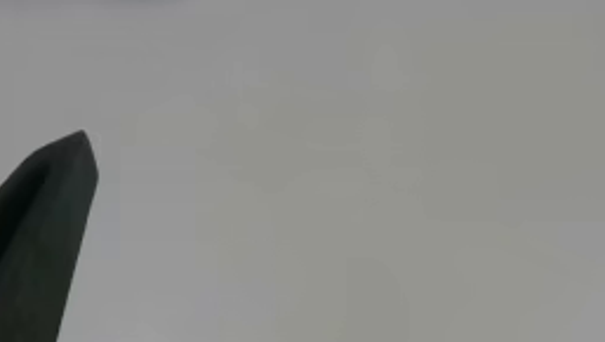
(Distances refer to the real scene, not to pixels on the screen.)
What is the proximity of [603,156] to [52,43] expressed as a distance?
301 mm

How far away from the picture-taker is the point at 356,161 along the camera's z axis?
34.3 cm

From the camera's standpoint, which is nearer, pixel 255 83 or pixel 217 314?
pixel 217 314

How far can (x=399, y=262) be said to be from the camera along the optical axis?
0.971ft

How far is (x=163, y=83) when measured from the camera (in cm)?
39.9

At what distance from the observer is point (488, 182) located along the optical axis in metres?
0.326

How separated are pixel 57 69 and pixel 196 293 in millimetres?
185

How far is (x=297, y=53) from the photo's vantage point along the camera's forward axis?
1.357 ft

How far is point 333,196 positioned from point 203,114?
89mm

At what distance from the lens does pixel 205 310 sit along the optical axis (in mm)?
284

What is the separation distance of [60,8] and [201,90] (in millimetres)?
134

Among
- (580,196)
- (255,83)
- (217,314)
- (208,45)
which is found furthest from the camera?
(208,45)

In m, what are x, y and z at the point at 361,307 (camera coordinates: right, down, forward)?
(0.022, 0.051, 0.280)

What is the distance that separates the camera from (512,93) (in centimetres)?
37.6

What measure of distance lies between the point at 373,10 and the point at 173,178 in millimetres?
172

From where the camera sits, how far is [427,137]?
353 millimetres

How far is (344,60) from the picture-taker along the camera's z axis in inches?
16.02

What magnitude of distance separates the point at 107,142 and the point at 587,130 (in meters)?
0.226

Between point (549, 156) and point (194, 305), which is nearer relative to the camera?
point (194, 305)

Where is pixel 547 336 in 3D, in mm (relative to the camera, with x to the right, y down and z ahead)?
(87, 58, 264)

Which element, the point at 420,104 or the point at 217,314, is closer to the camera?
the point at 217,314

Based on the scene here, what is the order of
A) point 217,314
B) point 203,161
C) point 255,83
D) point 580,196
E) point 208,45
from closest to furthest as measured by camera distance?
point 217,314 < point 580,196 < point 203,161 < point 255,83 < point 208,45

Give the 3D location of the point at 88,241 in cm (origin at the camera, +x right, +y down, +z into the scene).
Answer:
(-8.8, 2.9, 31.6)
